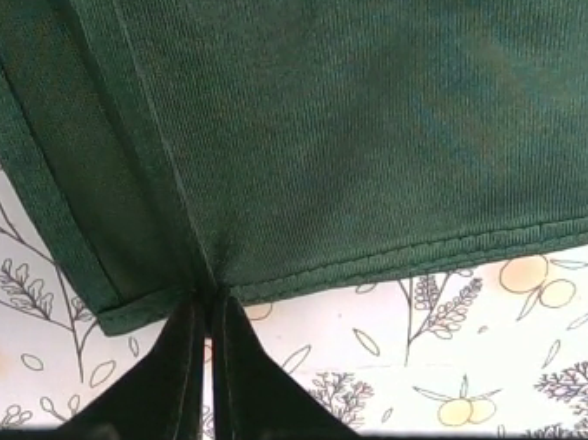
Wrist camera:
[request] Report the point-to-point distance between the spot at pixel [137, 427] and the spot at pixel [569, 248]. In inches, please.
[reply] About 4.2 inches.
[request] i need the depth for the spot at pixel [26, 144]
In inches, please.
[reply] About 5.0 inches.
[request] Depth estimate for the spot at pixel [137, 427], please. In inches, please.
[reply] About 3.1 inches.
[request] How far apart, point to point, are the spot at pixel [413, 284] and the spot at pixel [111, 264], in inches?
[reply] About 2.6 inches.
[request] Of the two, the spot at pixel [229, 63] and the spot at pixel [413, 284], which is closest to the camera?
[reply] The spot at pixel [229, 63].
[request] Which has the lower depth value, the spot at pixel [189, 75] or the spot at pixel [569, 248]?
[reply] The spot at pixel [189, 75].
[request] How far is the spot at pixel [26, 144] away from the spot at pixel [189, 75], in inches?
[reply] About 1.3 inches.
